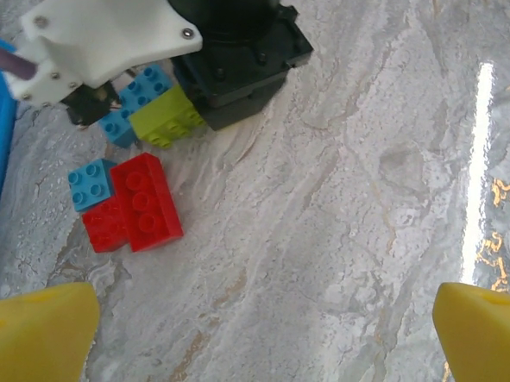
Is less or more of the red lego @ (148, 213) found on the photo's right half than on its left half?
less
Treating the picture as a map oriented with south at the top, which is further south: the red lego @ (148, 213) or the longer light blue lego @ (153, 82)?
the longer light blue lego
If you trim the photo inward from its right edge, which gets cut off first, the lime brick @ (167, 119) or the small light blue lego @ (89, 181)?
the lime brick
If this image were rotated a full 360 degrees, on which side of the lime brick @ (167, 119) would the small light blue lego @ (89, 181) be, left or right?
left
